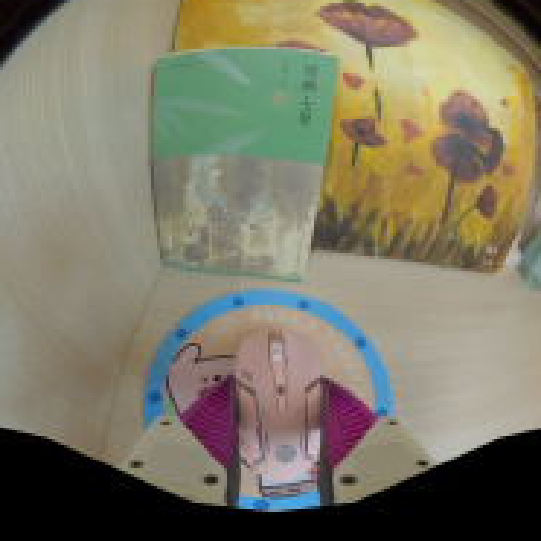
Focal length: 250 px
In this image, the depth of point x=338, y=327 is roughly 238 mm.
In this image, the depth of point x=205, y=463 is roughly 69 mm.
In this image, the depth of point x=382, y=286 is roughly 279 mm.
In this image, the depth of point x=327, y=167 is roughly 251 mm.
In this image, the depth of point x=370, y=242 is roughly 293 mm.
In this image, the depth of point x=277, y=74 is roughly 166 mm.
